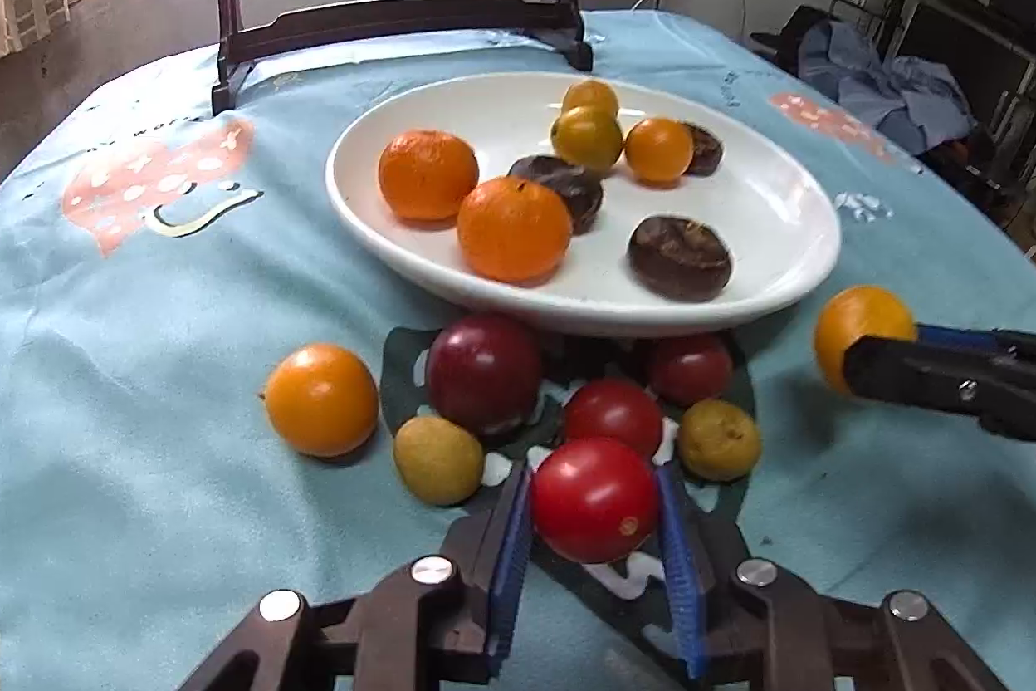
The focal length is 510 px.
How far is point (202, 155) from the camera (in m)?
0.250
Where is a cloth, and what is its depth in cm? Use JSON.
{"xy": [912, 100], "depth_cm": 90.2}
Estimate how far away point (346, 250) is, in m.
0.211
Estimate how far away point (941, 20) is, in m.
1.008
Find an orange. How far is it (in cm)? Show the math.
Location: (515, 228)
Endpoints: (458, 216), (569, 244)
Span in the image = sqrt((569 - 458)^2 + (244 - 216)^2) = 114 px
Actual span ≈ 4.3 cm
Distance = focal length * actual span / span in the image = 510 * 4.3 / 114 = 19.2 cm
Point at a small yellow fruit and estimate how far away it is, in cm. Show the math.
Location: (437, 457)
Endpoints: (394, 440), (480, 483)
Span in the image = sqrt((480 - 394)^2 + (483 - 440)^2) = 96 px
Actual span ≈ 2.8 cm
Distance = focal length * actual span / span in the image = 510 * 2.8 / 96 = 14.9 cm
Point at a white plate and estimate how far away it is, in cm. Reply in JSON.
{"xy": [764, 206], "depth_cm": 27.8}
